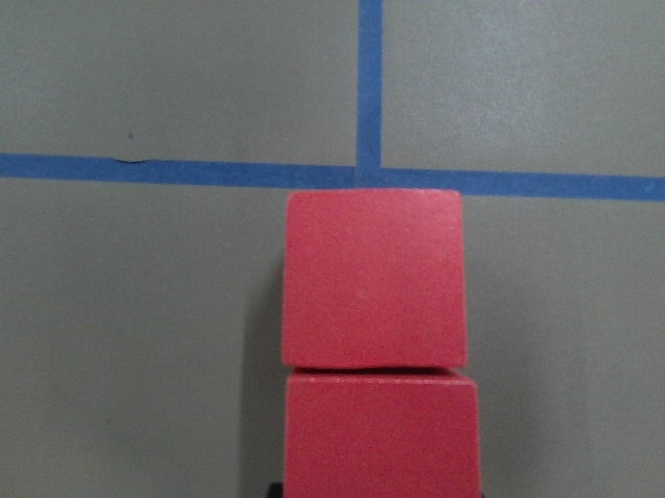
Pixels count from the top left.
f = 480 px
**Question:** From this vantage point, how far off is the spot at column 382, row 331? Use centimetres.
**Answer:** 12.9 centimetres

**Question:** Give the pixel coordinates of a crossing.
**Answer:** column 369, row 176

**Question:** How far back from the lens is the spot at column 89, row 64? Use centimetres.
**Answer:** 20.1 centimetres

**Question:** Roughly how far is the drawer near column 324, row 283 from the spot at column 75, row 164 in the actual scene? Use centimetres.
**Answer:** not in the image

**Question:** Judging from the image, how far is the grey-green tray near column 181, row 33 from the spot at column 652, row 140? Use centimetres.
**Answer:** grey-green tray not visible

